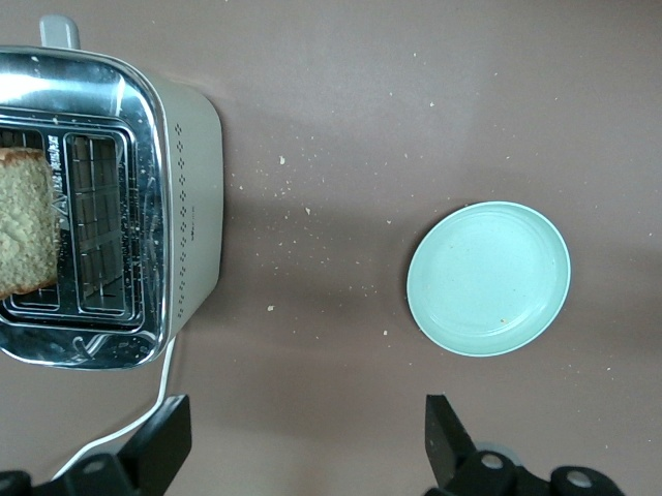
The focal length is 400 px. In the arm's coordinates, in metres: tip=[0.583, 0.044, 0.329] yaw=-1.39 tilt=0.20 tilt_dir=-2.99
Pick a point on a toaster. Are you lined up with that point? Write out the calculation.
Toaster: pixel (194, 196)
Going straight down, the gripper lands at: (327, 225)
Offset right in the picture ≈ -0.115 m
Offset up in the picture ≈ 0.056 m
Picture right, in the arm's axes = (cos(yaw), sin(yaw)) = (cos(-1.39), sin(-1.39)) = (0.180, -0.984)
Picture up, in the arm's axes = (-sin(yaw), cos(yaw)) = (0.984, 0.180)
Move = offset right · picture right + offset up · picture up = -0.115 · (0.180, -0.984) + 0.056 · (0.984, 0.180) = (0.034, 0.123) m
Goal = tip + move = (0.583, 0.044) + (0.034, 0.123) = (0.617, 0.167) m
Distance to move = √(0.034² + 0.123²) = 0.128 m
Lined up (within 0.02 m)? 0.128 ≥ 0.02, so no
